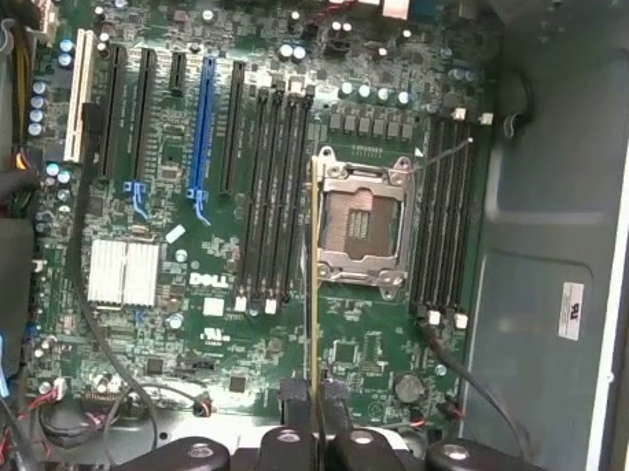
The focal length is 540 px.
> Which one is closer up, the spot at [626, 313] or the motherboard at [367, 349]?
the spot at [626, 313]
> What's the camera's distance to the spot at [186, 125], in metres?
0.364 m
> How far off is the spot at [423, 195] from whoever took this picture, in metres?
0.394 m
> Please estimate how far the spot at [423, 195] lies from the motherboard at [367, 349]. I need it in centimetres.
11.8 cm
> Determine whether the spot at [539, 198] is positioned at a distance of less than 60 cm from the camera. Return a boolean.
true
